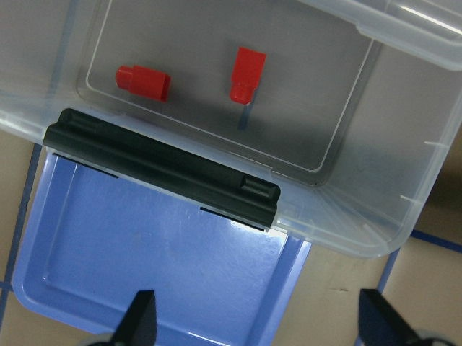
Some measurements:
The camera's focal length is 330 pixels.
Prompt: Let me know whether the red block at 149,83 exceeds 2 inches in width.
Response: No

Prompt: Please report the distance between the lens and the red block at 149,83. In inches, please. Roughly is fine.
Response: 15 inches

